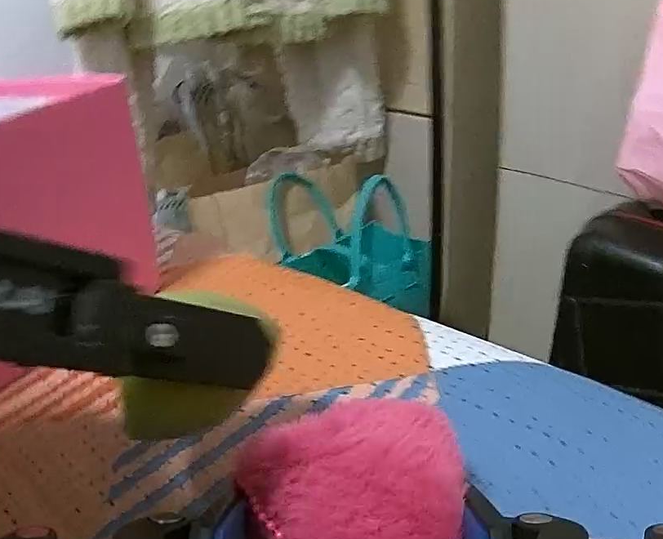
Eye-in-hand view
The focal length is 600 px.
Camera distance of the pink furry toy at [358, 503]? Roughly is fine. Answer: Approx. 12cm
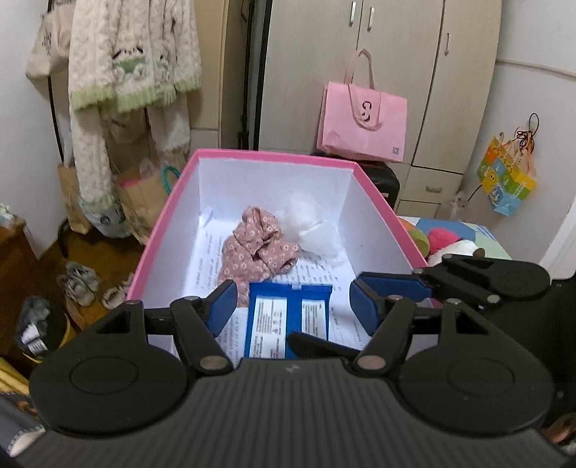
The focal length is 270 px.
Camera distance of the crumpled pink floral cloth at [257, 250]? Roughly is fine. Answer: Approx. 29cm
